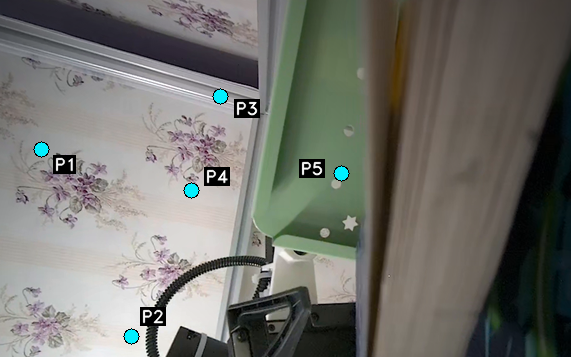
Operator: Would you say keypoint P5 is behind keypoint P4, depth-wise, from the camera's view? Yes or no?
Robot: no
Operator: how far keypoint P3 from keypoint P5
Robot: 581mm
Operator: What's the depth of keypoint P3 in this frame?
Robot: 786mm
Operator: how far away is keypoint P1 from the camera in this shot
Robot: 788mm
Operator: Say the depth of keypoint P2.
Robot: 778mm
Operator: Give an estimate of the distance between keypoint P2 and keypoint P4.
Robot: 275mm
